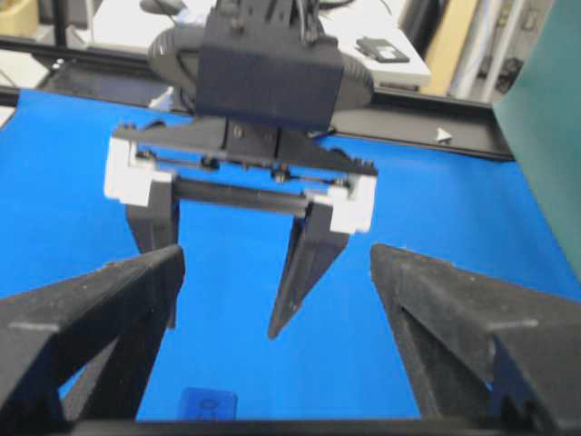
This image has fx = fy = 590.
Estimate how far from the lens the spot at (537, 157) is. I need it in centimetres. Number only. 76.5
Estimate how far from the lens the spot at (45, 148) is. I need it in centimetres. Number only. 66.5
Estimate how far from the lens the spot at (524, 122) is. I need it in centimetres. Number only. 82.3
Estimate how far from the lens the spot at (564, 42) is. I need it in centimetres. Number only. 76.1
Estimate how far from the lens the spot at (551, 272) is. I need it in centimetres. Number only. 63.5
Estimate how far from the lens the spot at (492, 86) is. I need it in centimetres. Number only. 210.2
